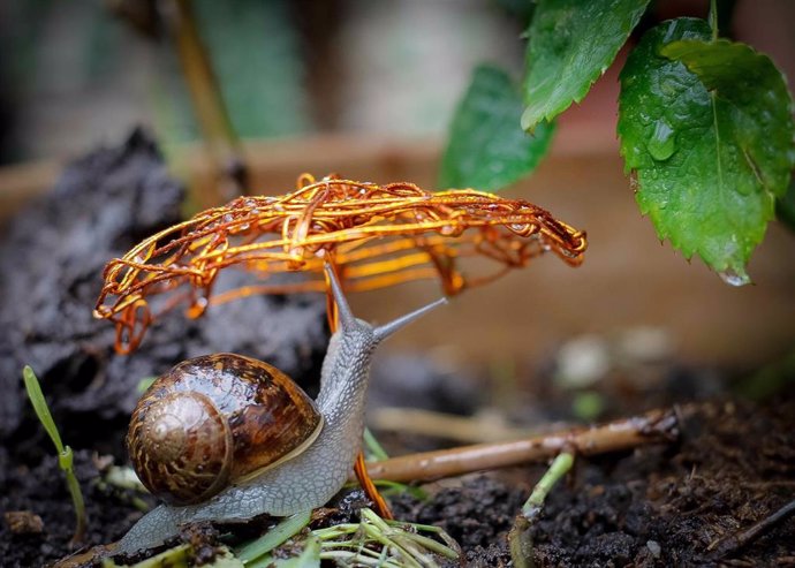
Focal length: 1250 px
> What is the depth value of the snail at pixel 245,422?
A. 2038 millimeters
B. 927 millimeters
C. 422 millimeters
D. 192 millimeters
D
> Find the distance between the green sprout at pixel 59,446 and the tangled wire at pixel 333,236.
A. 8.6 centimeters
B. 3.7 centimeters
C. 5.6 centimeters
C
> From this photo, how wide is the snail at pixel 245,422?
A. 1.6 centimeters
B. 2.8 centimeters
B
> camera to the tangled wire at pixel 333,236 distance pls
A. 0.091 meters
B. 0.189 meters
B
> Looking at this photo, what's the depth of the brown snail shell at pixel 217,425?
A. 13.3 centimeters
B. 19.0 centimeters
B
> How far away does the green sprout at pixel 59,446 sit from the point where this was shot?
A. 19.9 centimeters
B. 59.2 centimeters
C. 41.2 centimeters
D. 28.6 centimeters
A
